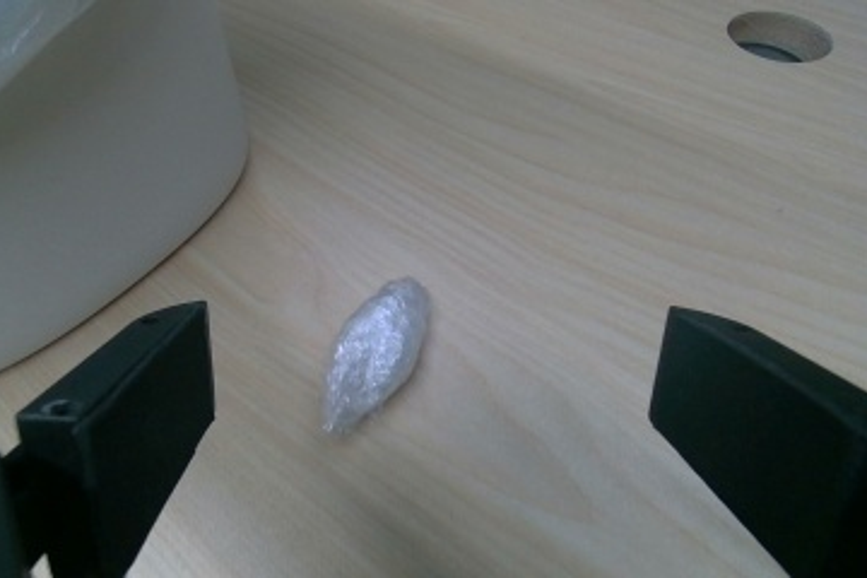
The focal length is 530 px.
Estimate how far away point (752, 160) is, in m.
0.222
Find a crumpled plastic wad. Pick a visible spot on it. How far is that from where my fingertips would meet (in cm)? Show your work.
Where the fingertips would meet: at (421, 319), depth ≈ 11.2 cm
Crumpled plastic wad: at (376, 355), depth ≈ 16.4 cm
Ahead = object depth - fingertip depth = 16.4 - 11.2 = 5.2 cm
Right of the fingertips ≈ -1.0 cm
Down from the fingertips ≈ 1.4 cm
Straight-line distance = √(ahead² + right² + down²) = √(5.2² + (-1.0)² + 1.4²) = 5.5 cm
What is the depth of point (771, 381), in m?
0.070
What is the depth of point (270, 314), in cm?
19.0
